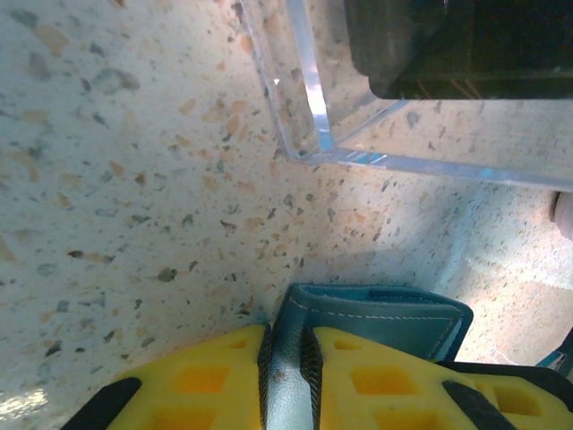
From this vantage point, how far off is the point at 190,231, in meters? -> Roughly 0.068 m
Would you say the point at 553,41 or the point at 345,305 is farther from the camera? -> The point at 345,305
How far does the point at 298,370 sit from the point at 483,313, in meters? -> Roughly 0.153 m
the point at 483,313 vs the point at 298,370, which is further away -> The point at 483,313
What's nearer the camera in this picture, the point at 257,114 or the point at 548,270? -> The point at 257,114
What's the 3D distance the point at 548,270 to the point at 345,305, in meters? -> Roughly 0.235 m
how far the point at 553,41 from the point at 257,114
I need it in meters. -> Roughly 0.046 m
